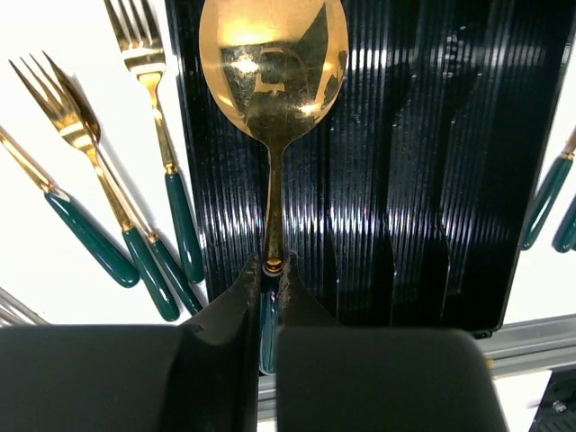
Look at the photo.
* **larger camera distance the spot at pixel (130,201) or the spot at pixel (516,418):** spot at pixel (516,418)
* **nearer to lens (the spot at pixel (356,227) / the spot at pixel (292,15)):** spot at pixel (292,15)
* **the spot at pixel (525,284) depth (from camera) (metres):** 0.33
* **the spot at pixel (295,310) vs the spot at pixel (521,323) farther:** spot at pixel (521,323)
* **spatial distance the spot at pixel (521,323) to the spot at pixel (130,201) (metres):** 0.37
